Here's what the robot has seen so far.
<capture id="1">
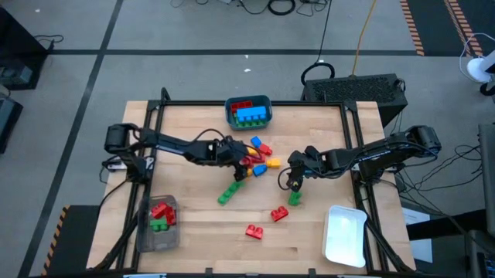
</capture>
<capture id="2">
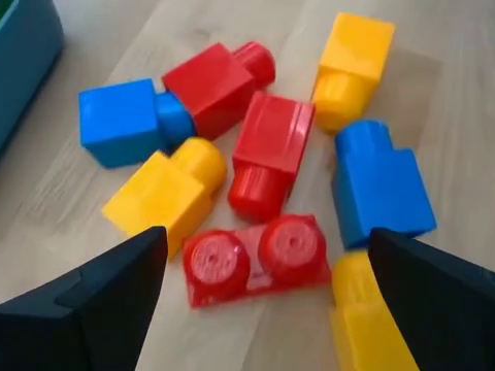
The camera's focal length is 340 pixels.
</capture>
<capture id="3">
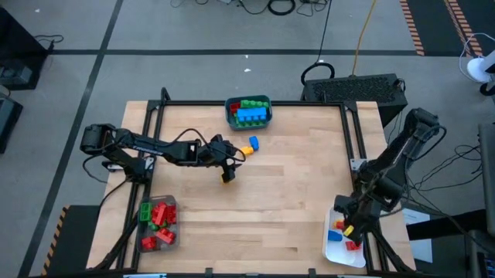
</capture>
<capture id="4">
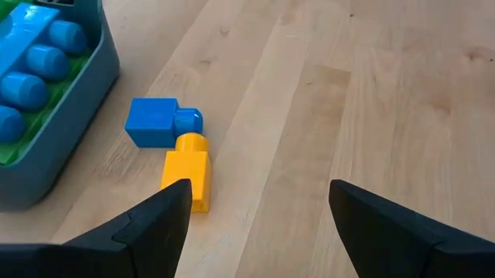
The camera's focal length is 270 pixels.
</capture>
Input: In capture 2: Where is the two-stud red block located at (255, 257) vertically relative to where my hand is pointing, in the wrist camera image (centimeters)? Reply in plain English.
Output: The up/down move of the end effector in its own frame that lines it up with the two-stud red block located at (255, 257) is 2.0 cm down.
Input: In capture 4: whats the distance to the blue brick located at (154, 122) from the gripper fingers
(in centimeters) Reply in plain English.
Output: Measured from the fingertips, the blue brick located at (154, 122) is 13.4 cm away.
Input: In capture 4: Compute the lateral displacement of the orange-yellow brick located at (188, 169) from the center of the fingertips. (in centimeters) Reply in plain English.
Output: The left/right displacement of the orange-yellow brick located at (188, 169) relative to the tool tip is 4.5 cm to the left.
